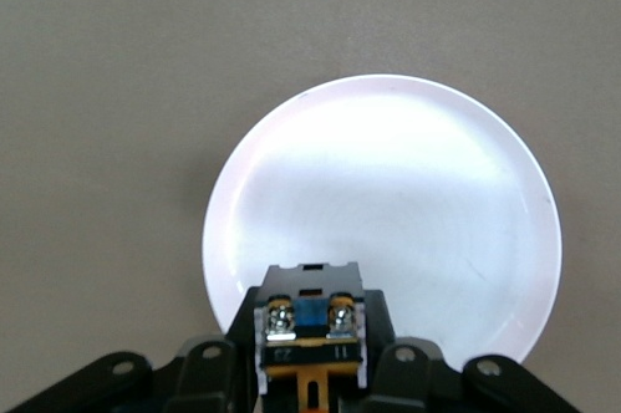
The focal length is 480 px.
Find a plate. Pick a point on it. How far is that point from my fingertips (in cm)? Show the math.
Where the fingertips would meet: pixel (319, 319), depth ~ 16.4 cm
Plate: pixel (391, 173), depth ~ 25.8 cm
Forward = object depth - fingertip depth = 25.8 - 16.4 = 9.4 cm
Right of the fingertips ~ 3.2 cm
Down from the fingertips ~ -4.4 cm
Straight-line distance = sqrt(forward**2 + right**2 + down**2) = sqrt(9.4**2 + 3.2**2 + (-4.4)**2) = 10.9 cm
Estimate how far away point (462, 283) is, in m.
0.259
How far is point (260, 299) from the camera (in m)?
0.127
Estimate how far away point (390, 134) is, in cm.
25.7
